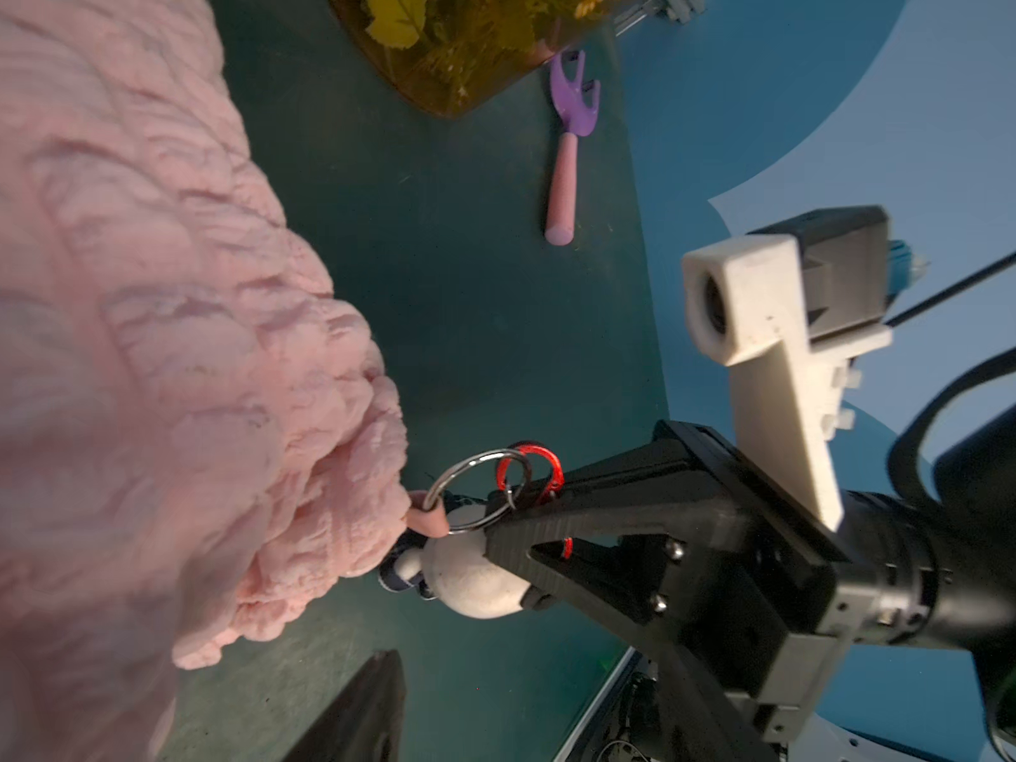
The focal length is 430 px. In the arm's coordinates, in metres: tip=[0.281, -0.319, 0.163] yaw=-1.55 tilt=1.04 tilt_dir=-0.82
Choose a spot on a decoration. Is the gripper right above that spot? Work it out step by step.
Decoration: at (472, 579)
Where the gripper would land: (260, 562)
Error right in the picture ≈ 0.034 m
Error up in the picture ≈ 0.000 m
Picture right, in the arm's axes = (cos(yaw), sin(yaw)) = (cos(-1.55), sin(-1.55)) = (0.021, -1.000)
Picture up, in the arm's axes = (-sin(yaw), cos(yaw)) = (1.000, 0.021)
Move = error right × picture right + error up × picture up = 0.034 × (0.021, -1.000) + 0.000 × (1.000, 0.021) = (0.001, -0.034) m
New position = tip + move = (0.281, -0.319) + (0.001, -0.034) = (0.282, -0.353) m
Distance to move = √(0.001² + (-0.034)²) = 0.034 m
Lined up (within 0.02 m)? 0.034 ≥ 0.02, so no
